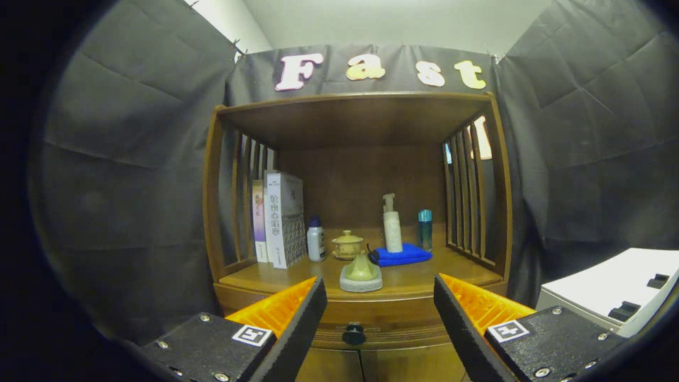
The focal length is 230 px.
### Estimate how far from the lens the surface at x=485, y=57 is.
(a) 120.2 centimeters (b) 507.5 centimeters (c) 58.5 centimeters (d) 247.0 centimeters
a

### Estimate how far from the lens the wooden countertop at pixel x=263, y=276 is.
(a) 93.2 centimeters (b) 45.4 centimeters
b

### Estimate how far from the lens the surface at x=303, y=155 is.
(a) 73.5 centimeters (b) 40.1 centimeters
a

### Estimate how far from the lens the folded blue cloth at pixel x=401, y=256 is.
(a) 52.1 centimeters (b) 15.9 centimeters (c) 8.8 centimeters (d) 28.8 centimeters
a

